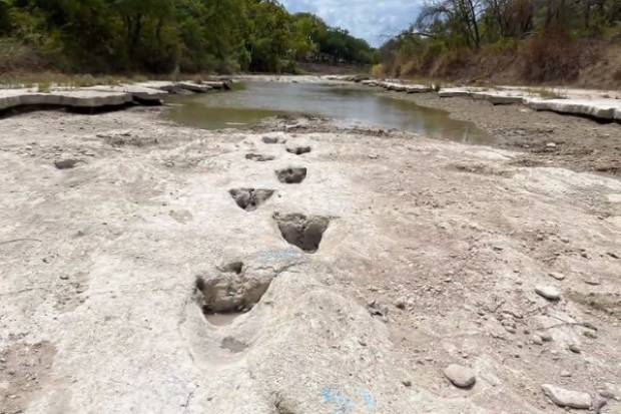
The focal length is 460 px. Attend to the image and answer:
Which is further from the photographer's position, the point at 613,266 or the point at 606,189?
the point at 606,189

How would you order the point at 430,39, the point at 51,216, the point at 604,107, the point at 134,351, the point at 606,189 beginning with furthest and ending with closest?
the point at 430,39 > the point at 604,107 > the point at 606,189 > the point at 51,216 > the point at 134,351

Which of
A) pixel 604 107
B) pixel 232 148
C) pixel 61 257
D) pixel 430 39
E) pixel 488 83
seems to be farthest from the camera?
pixel 430 39

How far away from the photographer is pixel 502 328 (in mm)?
2568

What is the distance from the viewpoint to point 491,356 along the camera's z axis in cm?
232

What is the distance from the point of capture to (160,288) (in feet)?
8.96

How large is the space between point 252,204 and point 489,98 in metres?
12.2

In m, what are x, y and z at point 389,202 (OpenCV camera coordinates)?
(0.74, -0.04, 4.36)

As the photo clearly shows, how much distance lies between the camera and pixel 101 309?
2506 mm

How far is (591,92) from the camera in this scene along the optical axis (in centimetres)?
1430

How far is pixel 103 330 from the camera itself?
2.34 meters

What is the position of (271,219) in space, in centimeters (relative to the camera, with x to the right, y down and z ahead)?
(-32, 10, 387)

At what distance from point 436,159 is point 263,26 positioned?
51.3m

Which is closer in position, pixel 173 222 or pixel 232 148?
pixel 173 222

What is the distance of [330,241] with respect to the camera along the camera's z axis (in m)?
3.58

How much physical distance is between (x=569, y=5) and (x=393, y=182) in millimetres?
22486

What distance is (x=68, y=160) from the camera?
16.5 feet

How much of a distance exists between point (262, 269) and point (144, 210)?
1470mm

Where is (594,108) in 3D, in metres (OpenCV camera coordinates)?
(5.72, -1.98, 9.35)

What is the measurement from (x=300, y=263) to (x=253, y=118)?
8.05 m

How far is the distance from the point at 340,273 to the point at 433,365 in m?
0.95

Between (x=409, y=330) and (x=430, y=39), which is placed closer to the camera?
(x=409, y=330)

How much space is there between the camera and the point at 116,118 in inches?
346
